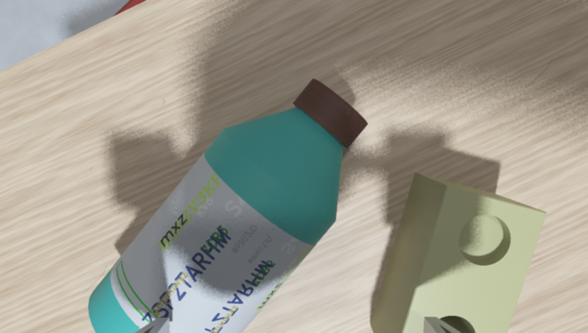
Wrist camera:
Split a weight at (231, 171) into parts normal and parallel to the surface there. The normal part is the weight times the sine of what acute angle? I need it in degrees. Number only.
58
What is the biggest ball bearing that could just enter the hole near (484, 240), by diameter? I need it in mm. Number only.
21
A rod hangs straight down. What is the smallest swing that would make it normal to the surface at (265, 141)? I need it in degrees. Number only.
46
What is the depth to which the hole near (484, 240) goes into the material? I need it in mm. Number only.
6
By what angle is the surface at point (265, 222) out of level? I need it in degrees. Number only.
11
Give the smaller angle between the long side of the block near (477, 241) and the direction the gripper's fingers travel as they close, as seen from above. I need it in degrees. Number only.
75
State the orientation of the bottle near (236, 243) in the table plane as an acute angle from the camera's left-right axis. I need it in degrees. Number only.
51
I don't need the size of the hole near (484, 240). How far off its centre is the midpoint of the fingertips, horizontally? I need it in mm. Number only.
80
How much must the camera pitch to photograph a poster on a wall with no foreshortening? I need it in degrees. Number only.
84
